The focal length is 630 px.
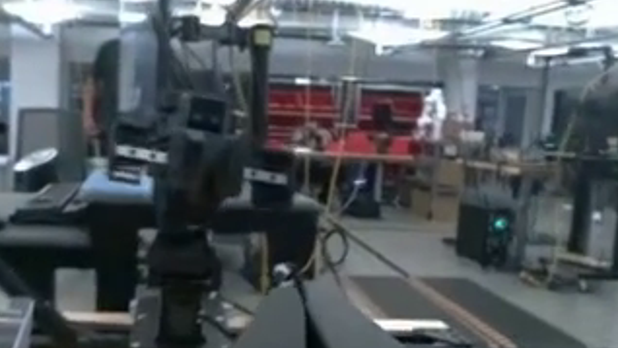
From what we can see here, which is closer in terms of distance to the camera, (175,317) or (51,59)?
(175,317)

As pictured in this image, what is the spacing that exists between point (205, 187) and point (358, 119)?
15.841 feet

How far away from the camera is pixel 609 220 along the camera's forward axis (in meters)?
5.293

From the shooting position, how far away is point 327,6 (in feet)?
17.037

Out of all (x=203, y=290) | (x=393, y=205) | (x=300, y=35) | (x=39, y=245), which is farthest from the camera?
(x=393, y=205)

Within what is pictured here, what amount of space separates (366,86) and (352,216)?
45.15 inches

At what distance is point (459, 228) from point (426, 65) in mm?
1395

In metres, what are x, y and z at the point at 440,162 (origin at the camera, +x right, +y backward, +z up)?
(1.084, -5.514, 0.090)

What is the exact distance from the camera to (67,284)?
1.164m

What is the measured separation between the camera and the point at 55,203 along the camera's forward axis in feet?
4.261

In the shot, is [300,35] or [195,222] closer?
[195,222]

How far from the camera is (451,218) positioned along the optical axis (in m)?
5.585

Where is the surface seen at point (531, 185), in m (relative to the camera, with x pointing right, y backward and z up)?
(1.771, -5.335, -0.104)

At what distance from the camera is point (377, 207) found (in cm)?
560.0

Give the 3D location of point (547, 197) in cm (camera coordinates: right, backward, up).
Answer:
(190.6, -537.2, -19.9)

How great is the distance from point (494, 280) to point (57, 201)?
413.6cm

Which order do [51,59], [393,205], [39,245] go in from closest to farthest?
[39,245] < [51,59] < [393,205]

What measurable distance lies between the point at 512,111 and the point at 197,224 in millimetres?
5170

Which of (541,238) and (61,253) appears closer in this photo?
(61,253)

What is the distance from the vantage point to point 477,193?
213.56 inches

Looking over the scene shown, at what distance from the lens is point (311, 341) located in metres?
0.089

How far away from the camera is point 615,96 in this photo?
5.051m

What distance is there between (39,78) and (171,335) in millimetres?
4436
